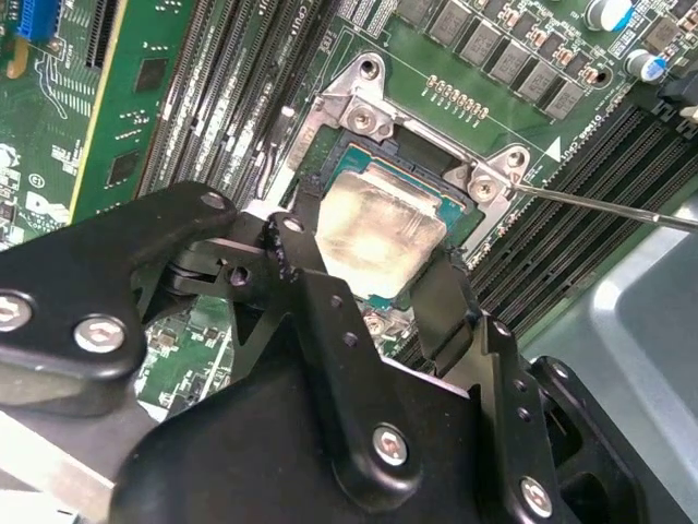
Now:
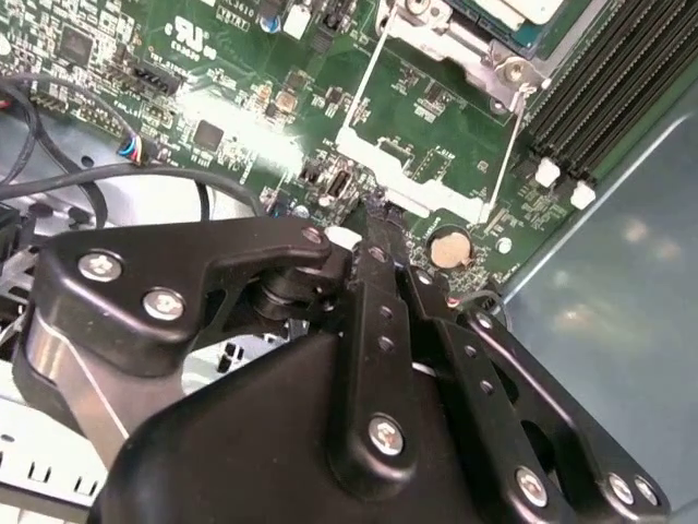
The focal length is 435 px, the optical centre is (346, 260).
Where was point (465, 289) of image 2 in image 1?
hidden
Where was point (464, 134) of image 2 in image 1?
hidden
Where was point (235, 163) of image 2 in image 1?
hidden
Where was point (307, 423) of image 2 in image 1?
on the gripper
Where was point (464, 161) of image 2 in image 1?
hidden
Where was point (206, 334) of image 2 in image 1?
on the gripper
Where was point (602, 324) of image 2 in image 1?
hidden
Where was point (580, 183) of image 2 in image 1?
hidden
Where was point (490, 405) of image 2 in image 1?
on the gripper
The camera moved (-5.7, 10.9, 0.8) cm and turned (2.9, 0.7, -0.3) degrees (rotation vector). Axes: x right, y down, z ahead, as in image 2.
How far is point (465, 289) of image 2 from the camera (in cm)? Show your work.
In image 1: hidden, so can't triangulate
Estimated depth ≈ 22.8 cm
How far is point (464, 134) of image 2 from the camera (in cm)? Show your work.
In image 1: hidden, so can't triangulate
Estimated depth ≈ 18.6 cm
